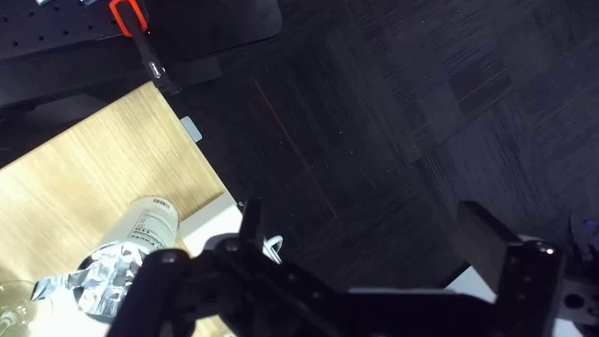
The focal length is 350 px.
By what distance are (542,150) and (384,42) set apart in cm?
84.9

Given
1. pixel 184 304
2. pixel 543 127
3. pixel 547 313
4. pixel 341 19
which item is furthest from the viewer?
pixel 543 127

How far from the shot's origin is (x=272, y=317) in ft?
0.312

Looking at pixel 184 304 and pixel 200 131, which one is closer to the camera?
pixel 184 304

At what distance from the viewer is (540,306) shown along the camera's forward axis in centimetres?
8.3

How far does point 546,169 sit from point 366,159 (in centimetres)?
84.3

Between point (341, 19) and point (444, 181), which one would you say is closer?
point (341, 19)

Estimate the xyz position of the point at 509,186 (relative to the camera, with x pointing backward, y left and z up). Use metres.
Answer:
(-1.483, -0.875, -0.075)

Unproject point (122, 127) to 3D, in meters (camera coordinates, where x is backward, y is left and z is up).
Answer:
(-0.441, 0.221, 0.051)

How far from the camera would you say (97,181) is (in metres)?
0.442

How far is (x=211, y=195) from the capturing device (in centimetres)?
47.4

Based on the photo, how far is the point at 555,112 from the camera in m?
1.506

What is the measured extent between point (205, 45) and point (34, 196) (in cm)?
27.8

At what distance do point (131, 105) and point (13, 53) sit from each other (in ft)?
0.403

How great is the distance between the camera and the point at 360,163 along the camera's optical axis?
1.302 m

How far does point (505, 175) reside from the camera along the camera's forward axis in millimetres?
1472

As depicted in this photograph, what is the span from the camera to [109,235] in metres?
0.303

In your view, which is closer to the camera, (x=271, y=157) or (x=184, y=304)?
(x=184, y=304)

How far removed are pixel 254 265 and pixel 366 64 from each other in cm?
125.8

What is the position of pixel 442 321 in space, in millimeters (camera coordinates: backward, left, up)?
(-86, -35, -37)

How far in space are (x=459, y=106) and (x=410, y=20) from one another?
0.377 metres

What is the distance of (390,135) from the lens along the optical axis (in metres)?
1.320

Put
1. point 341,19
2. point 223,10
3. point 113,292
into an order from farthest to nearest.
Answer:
point 341,19
point 223,10
point 113,292
